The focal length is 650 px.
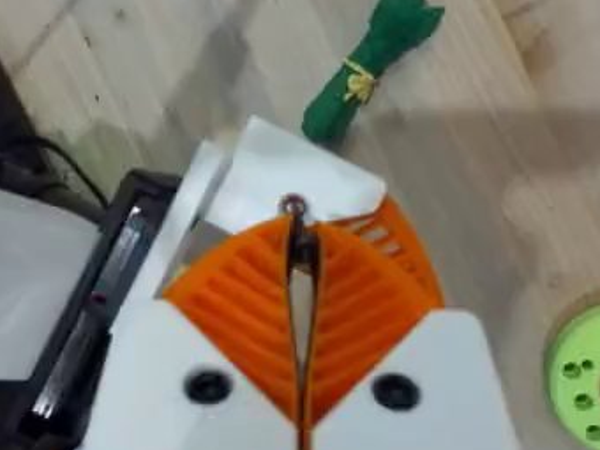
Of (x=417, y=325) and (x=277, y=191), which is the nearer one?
(x=417, y=325)

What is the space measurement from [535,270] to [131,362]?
305mm

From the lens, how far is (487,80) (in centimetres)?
36.9

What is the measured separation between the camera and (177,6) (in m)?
0.40

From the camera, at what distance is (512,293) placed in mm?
381

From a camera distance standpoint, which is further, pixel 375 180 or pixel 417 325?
pixel 375 180

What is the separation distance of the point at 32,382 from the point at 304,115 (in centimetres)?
21.4

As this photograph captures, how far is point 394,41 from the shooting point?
0.36 metres

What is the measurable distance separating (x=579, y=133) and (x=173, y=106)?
24.0 centimetres

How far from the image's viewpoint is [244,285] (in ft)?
0.49

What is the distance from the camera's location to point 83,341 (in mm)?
213

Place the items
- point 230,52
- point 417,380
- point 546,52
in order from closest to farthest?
point 417,380
point 546,52
point 230,52

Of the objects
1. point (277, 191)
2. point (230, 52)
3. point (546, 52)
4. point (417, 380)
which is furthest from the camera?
point (230, 52)

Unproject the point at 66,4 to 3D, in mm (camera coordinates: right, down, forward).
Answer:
(-151, -142, 410)

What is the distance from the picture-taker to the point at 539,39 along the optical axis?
0.36 metres

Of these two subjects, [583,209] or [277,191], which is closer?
[277,191]

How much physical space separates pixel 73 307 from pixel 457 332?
0.432ft

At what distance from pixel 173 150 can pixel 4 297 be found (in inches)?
8.78

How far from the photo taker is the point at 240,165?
216 millimetres

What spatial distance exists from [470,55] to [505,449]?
299 mm

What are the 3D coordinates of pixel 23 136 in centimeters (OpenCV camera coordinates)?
(-18.1, -5.8, 41.8)

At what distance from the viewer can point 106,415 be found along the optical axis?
0.11m

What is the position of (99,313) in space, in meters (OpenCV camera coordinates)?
(-0.066, 0.029, 0.212)
